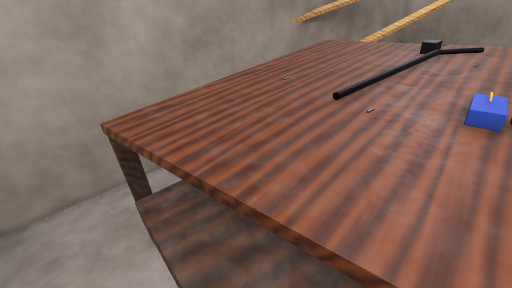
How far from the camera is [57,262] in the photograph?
3.256 ft

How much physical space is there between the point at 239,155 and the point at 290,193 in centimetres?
13.9

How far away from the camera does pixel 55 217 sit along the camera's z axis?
1211mm

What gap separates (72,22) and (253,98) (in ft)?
2.829

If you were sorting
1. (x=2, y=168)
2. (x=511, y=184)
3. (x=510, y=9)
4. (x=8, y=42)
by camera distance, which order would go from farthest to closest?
(x=510, y=9) → (x=2, y=168) → (x=8, y=42) → (x=511, y=184)

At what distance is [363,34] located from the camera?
7.442 feet

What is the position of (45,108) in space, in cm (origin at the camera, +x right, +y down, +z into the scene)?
(-87.9, -14.8, 106.9)

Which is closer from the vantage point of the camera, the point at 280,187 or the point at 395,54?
the point at 280,187

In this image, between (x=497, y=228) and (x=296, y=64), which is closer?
(x=497, y=228)

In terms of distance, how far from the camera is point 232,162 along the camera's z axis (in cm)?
45.8

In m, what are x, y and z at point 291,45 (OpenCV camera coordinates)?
(0.248, -0.689, 1.790)

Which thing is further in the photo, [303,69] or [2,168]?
[2,168]

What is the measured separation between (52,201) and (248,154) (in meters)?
1.224

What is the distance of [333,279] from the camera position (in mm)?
291

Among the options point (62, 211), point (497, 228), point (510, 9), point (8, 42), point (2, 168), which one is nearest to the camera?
point (497, 228)

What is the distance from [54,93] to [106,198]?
1.793ft

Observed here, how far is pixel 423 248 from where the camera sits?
0.928 feet

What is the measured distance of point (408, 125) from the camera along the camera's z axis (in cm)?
52.4

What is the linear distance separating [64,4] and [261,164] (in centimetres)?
109.3

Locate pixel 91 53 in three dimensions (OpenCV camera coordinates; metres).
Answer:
(-0.706, -0.389, 1.099)

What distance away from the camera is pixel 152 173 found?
4.794 feet

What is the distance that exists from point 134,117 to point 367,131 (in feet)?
1.872

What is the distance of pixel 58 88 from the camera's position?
1072 mm
